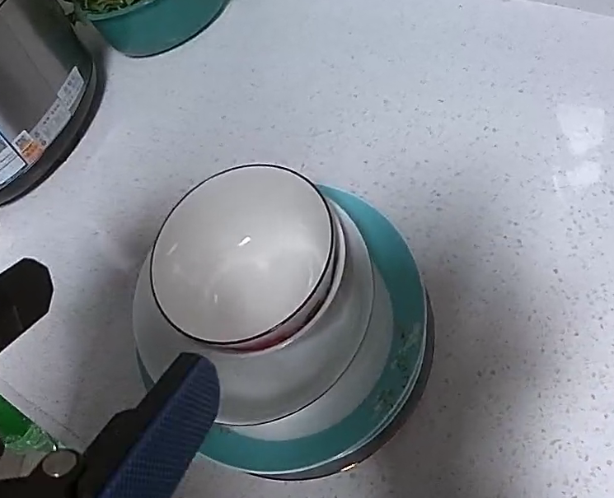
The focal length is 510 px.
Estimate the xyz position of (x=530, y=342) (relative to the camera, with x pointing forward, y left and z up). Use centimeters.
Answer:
(30.6, -14.2, -6.3)

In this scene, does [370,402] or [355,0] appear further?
[355,0]

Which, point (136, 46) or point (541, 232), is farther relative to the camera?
point (136, 46)

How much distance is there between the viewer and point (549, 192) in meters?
0.35

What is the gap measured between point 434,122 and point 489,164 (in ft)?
0.20

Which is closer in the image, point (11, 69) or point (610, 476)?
point (610, 476)

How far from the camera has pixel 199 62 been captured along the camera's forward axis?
52.1cm

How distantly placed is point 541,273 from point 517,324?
1.65 inches

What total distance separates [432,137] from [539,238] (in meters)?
0.12

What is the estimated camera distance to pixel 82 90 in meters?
0.49

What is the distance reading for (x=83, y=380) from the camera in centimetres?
37.4

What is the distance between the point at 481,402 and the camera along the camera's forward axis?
0.975 feet

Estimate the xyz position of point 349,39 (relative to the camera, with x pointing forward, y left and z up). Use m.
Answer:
(0.483, -0.036, 0.209)

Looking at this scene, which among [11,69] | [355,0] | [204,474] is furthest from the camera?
[355,0]

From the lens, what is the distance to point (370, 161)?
40.5 centimetres

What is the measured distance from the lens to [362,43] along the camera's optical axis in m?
0.47

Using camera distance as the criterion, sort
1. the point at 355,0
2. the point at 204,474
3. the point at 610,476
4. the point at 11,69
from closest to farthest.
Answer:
the point at 610,476 → the point at 204,474 → the point at 11,69 → the point at 355,0

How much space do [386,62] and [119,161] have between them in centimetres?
27.5

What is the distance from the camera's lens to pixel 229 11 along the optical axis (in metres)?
0.56

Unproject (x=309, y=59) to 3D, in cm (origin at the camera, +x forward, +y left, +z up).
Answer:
(48.1, 0.2, 18.4)

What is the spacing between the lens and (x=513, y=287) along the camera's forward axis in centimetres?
32.6

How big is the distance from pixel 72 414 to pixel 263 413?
202 millimetres

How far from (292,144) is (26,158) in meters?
0.27
